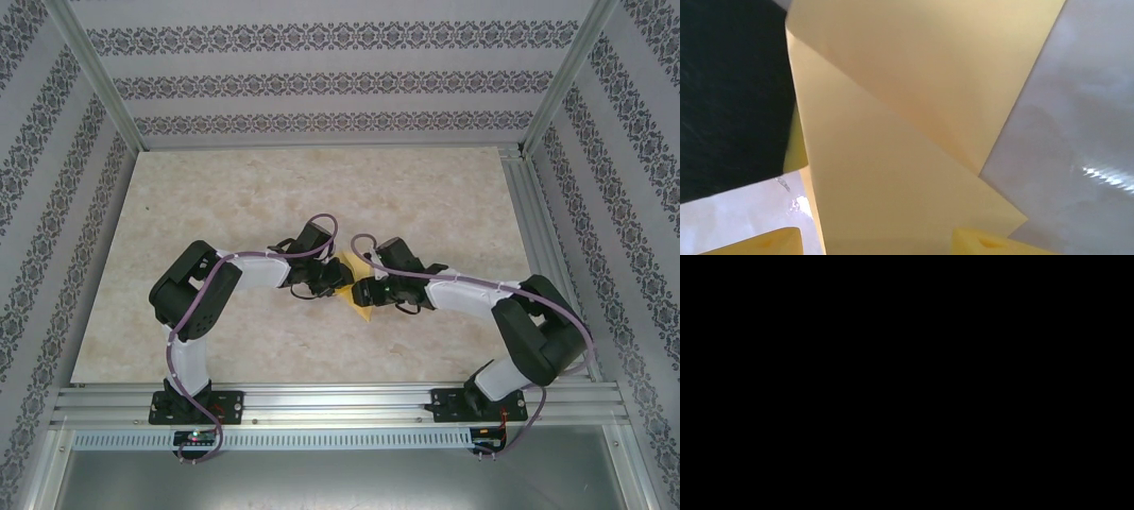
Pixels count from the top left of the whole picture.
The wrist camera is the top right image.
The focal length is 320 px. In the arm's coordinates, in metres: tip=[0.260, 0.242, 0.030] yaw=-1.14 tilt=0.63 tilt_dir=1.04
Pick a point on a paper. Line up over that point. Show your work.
Paper: pixel (923, 30)
Where the gripper would land: (903, 222)
Gap right in the picture ~ 0.009 m
Gap up in the picture ~ 0.070 m
Picture right, in the arm's axes = (cos(yaw), sin(yaw)) = (cos(-1.14), sin(-1.14)) = (0.418, -0.909)
Picture up, in the arm's axes = (-sin(yaw), cos(yaw)) = (0.909, 0.418)
Move = gap right * picture right + gap up * picture up = 0.009 * (0.418, -0.909) + 0.070 * (0.909, 0.418) = (0.067, 0.021) m
New position = tip + move = (0.260, 0.242) + (0.067, 0.021) = (0.327, 0.263) m
Distance to move = sqrt(0.067**2 + 0.021**2) = 0.070 m
Lined up already (within 0.02 m)? 0.070 >= 0.02, so no
